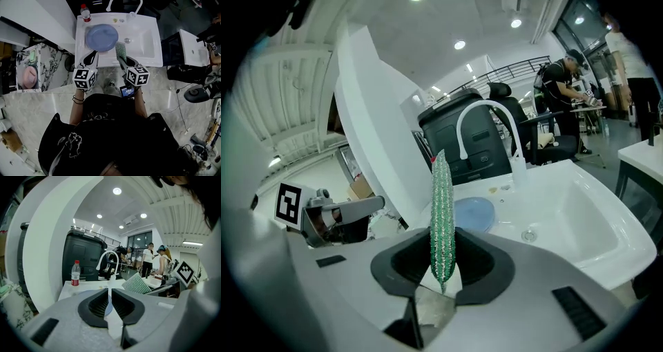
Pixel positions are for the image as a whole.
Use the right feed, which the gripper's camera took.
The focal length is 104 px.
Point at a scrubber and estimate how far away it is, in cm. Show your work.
Position in the image: (442, 219)
Endpoints: (430, 221), (454, 220)
Apparent size = √((454 − 430)² + (221 − 220)²) = 24 px
Actual size ≈ 2.2 cm
Distance = focal length × actual size ÷ apparent size = 104 × 2.2 ÷ 24 = 9.5 cm
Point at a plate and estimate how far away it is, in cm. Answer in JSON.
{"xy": [470, 213], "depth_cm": 39.3}
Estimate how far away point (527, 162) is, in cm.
79.4
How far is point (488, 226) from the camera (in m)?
0.275
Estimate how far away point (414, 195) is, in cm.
53.8
